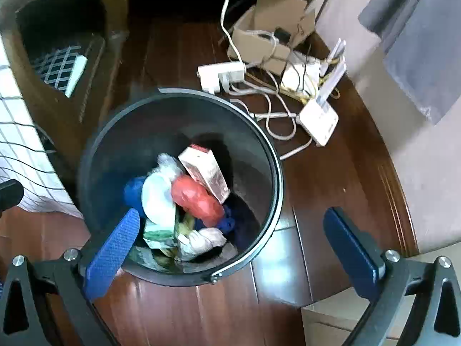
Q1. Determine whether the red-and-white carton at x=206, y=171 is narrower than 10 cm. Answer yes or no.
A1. yes

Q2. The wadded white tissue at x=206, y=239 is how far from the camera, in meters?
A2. 0.330 m

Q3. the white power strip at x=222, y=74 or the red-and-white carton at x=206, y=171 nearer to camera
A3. the red-and-white carton

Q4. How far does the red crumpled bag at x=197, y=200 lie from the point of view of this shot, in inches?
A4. 14.1 in

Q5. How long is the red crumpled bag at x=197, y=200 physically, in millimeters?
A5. 104 mm

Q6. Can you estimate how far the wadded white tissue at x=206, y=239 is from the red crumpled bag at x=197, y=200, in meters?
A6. 0.068 m

